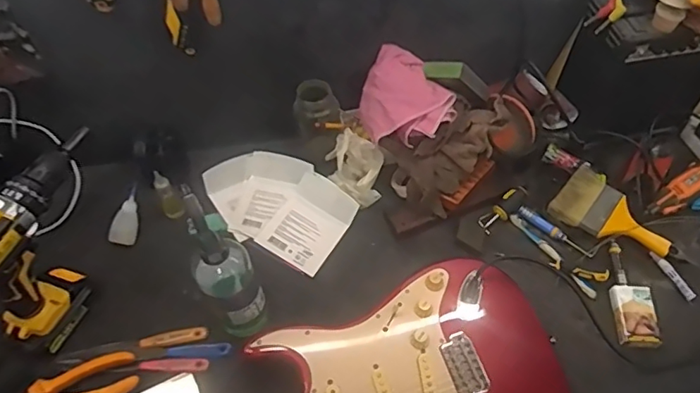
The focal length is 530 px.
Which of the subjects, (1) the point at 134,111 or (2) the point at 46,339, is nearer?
(2) the point at 46,339

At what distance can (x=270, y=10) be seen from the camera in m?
0.74

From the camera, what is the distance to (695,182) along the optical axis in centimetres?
82.3

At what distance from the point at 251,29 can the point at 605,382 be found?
0.69 m

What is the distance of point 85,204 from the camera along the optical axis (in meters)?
0.87

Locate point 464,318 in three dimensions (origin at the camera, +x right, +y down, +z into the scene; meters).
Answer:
(0.156, 0.166, 0.696)

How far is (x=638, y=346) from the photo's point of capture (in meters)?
0.70

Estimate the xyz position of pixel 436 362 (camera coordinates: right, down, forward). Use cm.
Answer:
(11.2, 21.2, 65.9)

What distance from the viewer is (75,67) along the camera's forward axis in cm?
76.3

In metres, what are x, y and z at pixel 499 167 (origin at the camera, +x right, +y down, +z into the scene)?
(0.275, -0.053, 0.943)

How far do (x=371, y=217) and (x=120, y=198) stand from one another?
368 millimetres

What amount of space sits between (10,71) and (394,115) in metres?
0.49

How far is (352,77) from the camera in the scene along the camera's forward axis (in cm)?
85.6

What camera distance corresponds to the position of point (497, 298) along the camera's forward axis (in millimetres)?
731

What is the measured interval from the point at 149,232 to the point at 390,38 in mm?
465

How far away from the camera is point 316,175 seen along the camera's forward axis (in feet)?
2.74

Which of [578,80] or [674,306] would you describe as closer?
[674,306]

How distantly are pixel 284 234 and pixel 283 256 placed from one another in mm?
33

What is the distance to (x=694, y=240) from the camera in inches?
31.38

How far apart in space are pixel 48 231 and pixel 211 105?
29.6 centimetres

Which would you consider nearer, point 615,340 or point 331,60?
point 615,340
